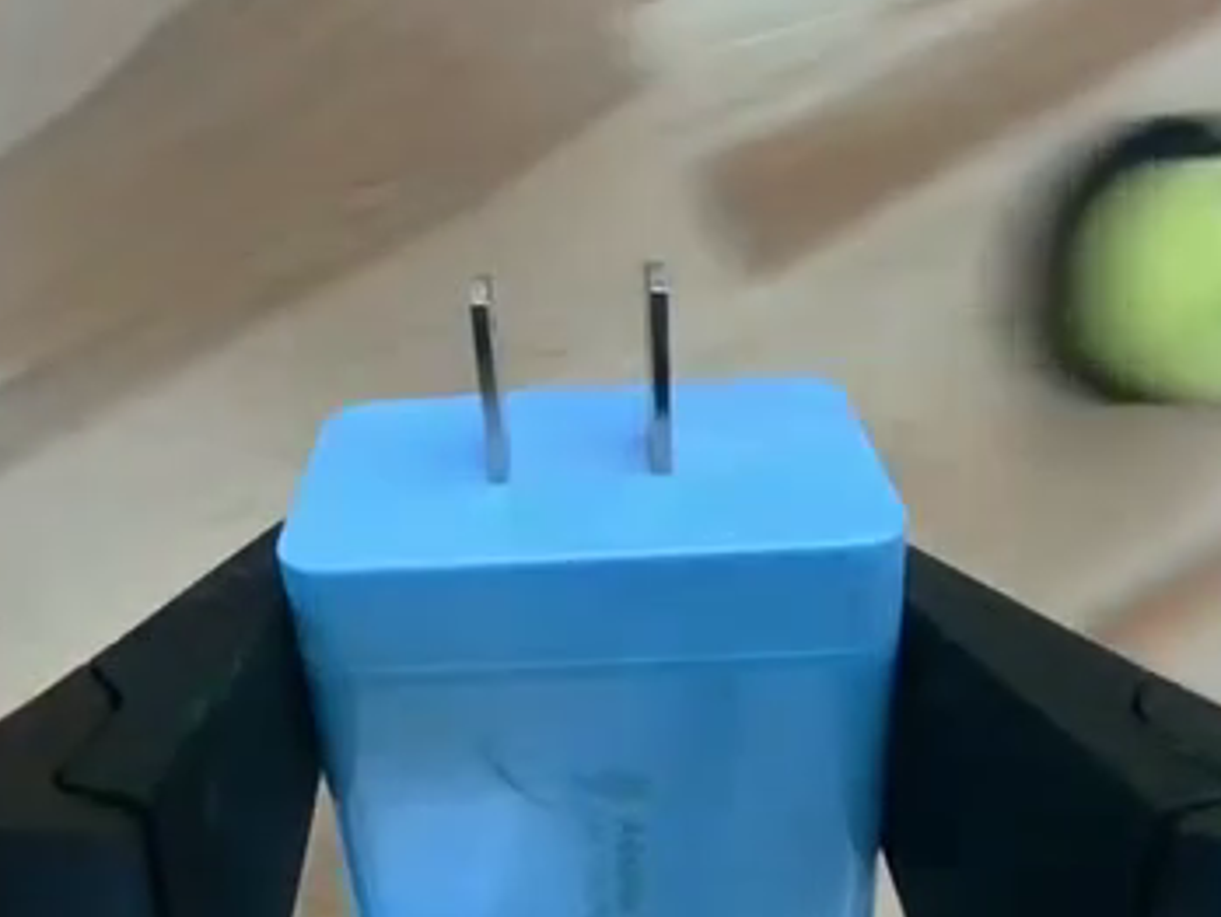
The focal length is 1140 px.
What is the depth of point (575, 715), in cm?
8.5
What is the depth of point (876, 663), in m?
0.082
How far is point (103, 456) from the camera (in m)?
0.159
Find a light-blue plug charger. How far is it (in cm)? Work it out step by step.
Pixel: (600, 638)
Opposite edges: (299, 638), (897, 638)
Apparent size = 897 - 299 = 598 px
Actual size ~ 4.4 cm
Depth = focal length * actual size / apparent size = 1140 * 4.4 / 598 = 8.4 cm
